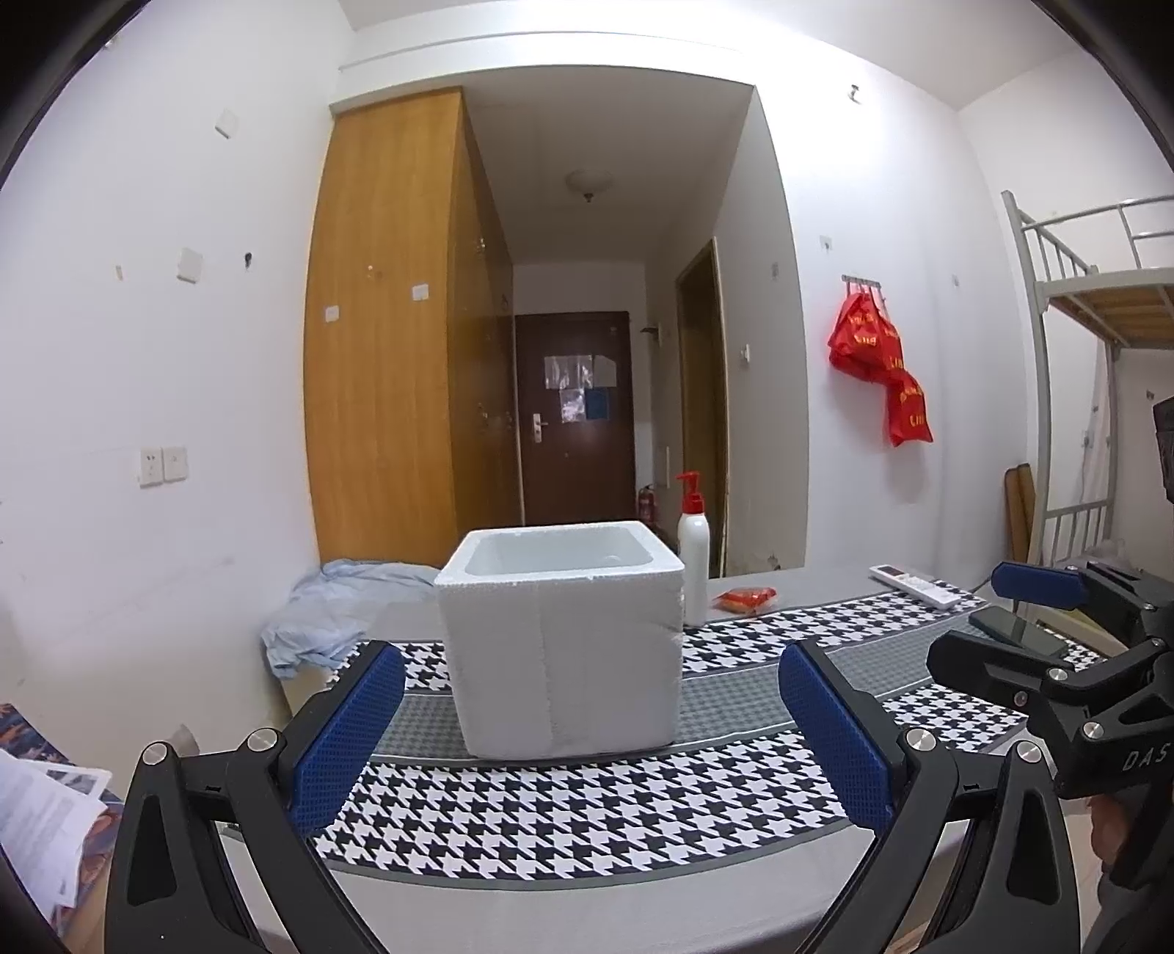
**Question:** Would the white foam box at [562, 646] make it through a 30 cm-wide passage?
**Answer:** yes

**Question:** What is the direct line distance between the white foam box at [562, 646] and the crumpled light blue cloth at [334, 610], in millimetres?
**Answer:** Just about 1221 mm.

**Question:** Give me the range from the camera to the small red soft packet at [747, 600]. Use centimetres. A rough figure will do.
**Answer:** About 60 cm from the camera.

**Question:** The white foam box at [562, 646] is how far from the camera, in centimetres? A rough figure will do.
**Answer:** The white foam box at [562, 646] sits about 31 cm away.

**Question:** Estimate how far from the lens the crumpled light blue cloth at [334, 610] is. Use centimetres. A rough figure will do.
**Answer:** I'd say 123 cm.

